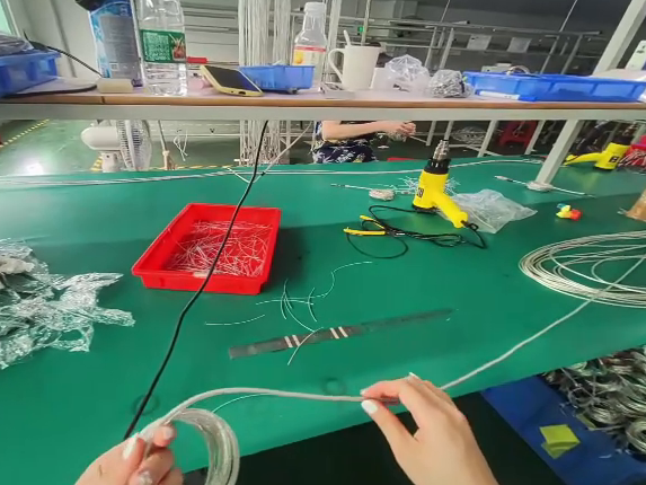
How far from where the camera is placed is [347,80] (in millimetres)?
799

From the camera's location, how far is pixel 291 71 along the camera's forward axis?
607 millimetres

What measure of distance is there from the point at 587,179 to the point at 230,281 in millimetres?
1930

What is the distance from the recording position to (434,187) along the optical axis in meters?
1.12

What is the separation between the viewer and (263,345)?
0.59 m

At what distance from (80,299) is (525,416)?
4.364ft

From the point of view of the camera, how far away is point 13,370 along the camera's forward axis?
485 millimetres

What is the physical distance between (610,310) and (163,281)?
2.746 ft

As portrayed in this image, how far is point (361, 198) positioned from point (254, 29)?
1824 mm

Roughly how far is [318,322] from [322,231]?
1.239 feet

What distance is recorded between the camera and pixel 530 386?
123.1 cm

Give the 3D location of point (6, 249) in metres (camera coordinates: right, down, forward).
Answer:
(-0.682, 0.022, 0.721)

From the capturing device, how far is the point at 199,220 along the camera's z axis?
0.93 metres

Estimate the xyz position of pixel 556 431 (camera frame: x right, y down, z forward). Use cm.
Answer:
(63.0, 67.6, 116.2)

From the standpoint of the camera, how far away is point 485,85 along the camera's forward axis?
3.064 ft

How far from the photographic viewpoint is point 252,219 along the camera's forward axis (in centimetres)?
96.5

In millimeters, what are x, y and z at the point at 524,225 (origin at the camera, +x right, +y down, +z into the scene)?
(588, -74, 1141)
